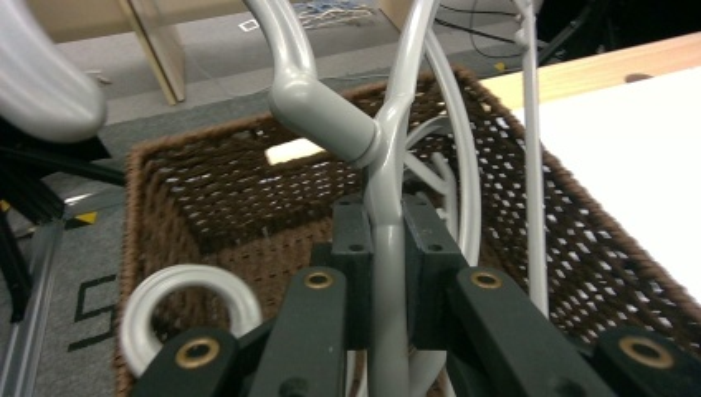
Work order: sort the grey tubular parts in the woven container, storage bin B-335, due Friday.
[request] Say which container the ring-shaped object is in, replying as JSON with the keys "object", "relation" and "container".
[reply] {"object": "ring-shaped object", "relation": "in", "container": "woven basket"}
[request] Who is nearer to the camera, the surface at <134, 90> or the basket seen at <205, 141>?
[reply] the basket seen at <205, 141>
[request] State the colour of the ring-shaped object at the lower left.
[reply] The ring-shaped object is pale grey.
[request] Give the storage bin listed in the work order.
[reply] Bin B-335
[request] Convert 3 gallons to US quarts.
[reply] 12 quarts
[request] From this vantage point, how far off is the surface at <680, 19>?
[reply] about 120cm
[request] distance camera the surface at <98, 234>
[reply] about 123cm
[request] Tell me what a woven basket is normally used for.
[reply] A woven basket is normally used for storing or carrying things.
